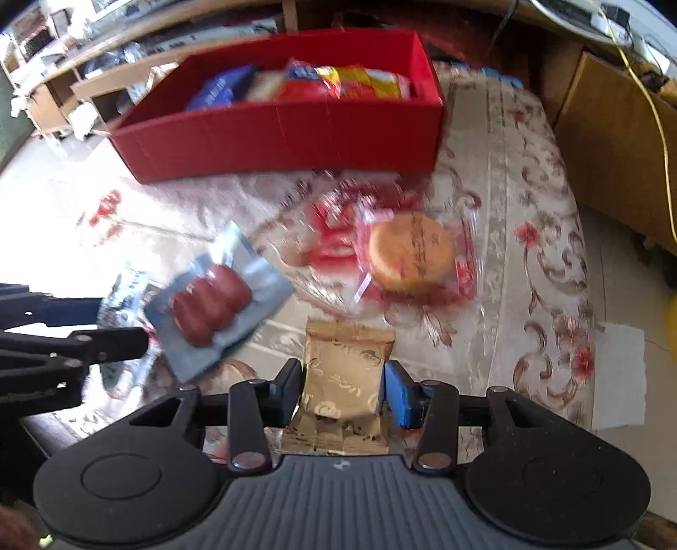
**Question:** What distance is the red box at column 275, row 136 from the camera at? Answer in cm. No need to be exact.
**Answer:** 21cm.

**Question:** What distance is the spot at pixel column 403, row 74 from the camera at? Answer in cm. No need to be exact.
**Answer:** 30cm.

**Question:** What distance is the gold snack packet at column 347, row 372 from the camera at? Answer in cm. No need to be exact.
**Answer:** 13cm.

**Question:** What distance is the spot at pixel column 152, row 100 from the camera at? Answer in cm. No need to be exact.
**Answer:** 24cm.

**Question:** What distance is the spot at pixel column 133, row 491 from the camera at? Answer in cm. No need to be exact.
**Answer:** 4cm.

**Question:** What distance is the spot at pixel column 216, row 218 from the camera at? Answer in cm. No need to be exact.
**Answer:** 23cm.

